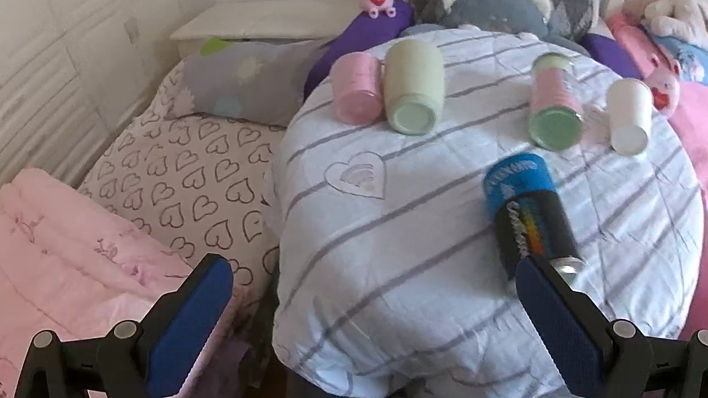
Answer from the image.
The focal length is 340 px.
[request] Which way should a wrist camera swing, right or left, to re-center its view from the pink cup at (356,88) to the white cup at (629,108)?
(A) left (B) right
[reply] B
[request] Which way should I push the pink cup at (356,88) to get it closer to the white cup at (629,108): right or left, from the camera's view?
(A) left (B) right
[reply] B
